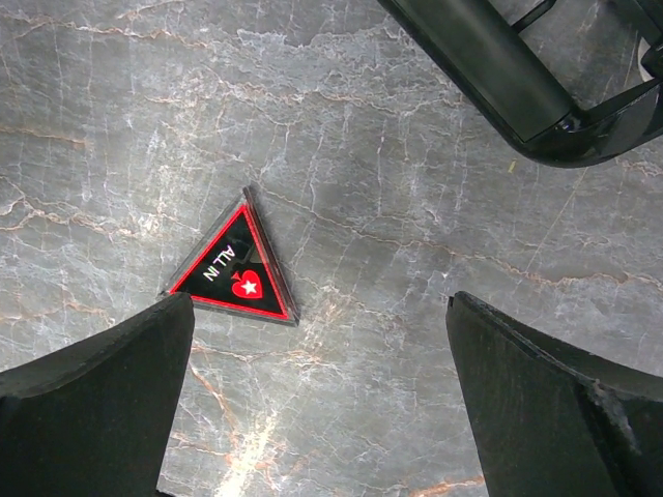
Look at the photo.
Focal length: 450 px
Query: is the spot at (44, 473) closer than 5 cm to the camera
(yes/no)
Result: No.
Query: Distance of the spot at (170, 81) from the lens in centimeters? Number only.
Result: 19.2
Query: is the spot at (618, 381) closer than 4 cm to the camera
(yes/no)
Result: No.
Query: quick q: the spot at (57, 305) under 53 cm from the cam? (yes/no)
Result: Yes.
